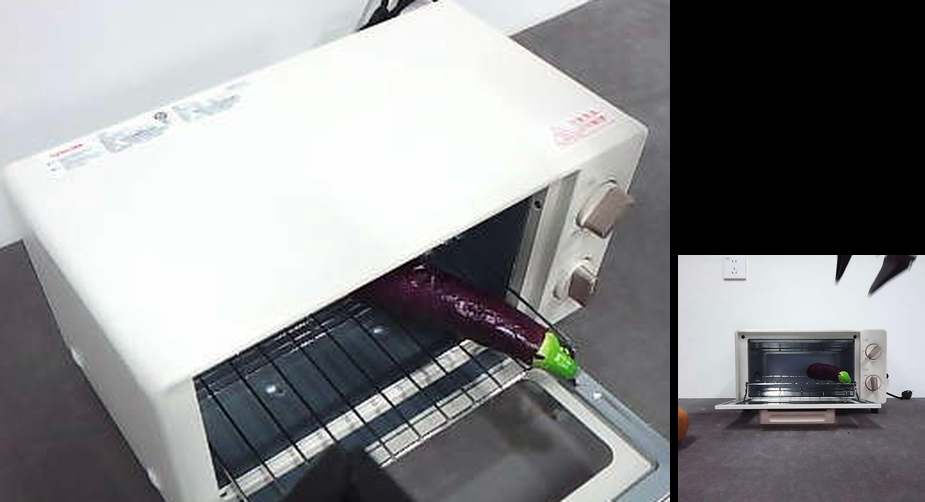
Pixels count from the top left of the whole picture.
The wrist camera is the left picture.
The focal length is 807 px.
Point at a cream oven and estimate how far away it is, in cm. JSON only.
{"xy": [298, 169], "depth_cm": 49.7}
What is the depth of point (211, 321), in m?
0.418
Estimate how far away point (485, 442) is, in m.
0.604
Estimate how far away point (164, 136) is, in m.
0.519
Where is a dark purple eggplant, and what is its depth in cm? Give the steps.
Location: (465, 309)
Edges: (465, 339), (483, 290)
Apparent span = √((483 - 465)² + (339 - 290)²) = 52 px
True span ≈ 3.5 cm
Distance = focal length × true span / apparent span = 807 × 3.5 / 52 = 54.3 cm
